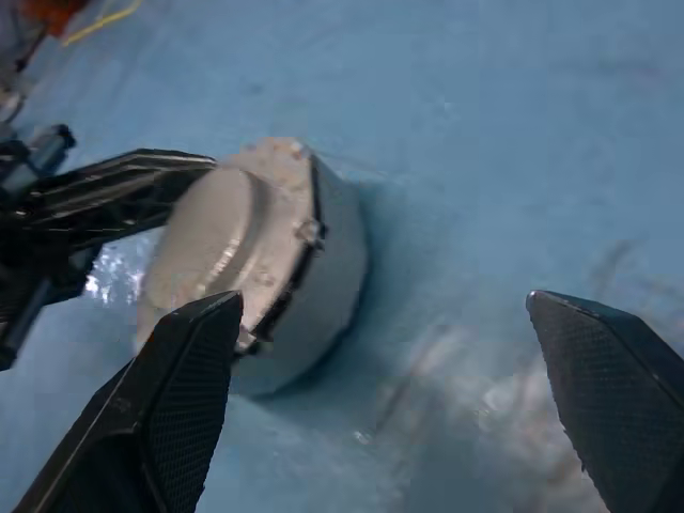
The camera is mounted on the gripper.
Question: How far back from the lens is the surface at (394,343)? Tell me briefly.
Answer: Looking through the camera, the surface at (394,343) is about 155 mm away.

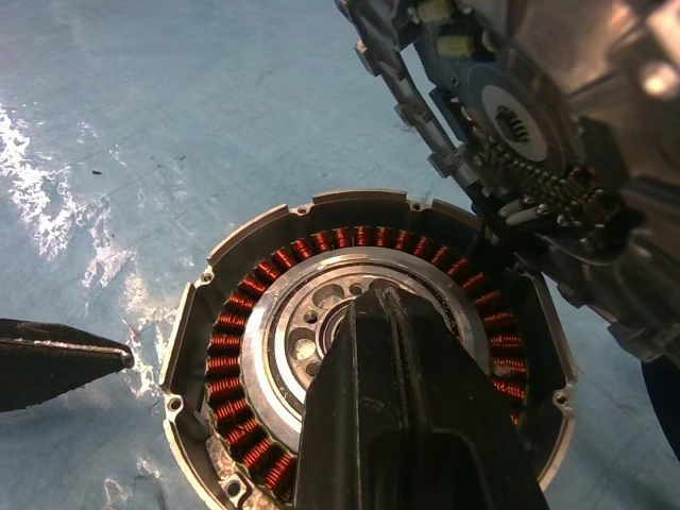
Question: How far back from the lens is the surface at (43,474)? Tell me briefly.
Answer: Looking through the camera, the surface at (43,474) is about 114 mm away.

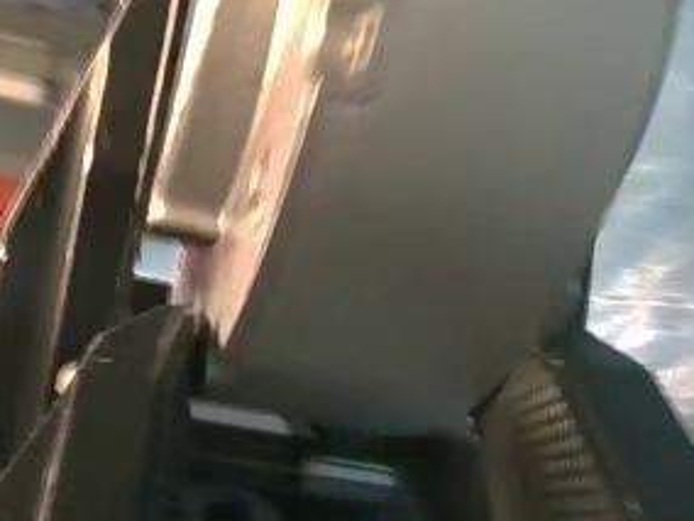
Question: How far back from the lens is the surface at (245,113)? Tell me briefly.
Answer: Looking through the camera, the surface at (245,113) is about 84 mm away.

